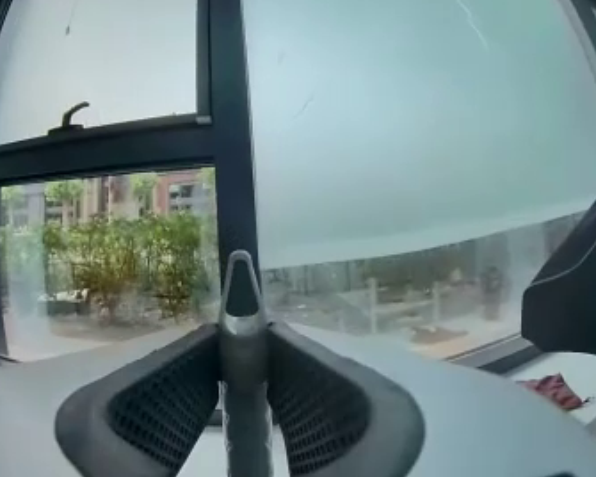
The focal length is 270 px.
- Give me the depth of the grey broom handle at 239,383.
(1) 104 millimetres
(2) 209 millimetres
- 1
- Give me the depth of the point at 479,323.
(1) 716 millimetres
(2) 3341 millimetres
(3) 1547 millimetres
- 1
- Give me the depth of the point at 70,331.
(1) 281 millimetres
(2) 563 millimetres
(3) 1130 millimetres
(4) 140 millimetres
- 2
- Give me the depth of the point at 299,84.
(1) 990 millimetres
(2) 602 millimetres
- 2
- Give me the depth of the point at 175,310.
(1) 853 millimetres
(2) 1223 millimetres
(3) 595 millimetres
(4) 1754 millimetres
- 3
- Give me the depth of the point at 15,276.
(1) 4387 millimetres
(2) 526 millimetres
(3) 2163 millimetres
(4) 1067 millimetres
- 2
